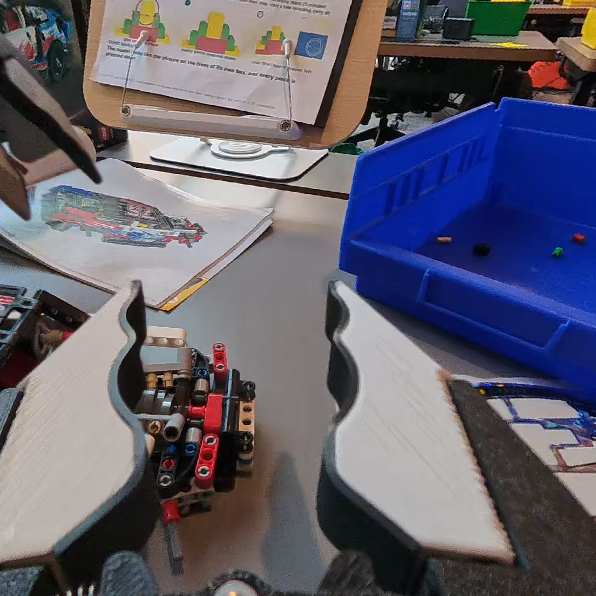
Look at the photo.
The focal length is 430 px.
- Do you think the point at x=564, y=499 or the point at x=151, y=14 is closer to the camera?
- The point at x=564, y=499.
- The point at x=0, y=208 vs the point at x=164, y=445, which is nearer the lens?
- The point at x=164, y=445.
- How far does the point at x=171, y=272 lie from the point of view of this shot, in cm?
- 35.0 centimeters.
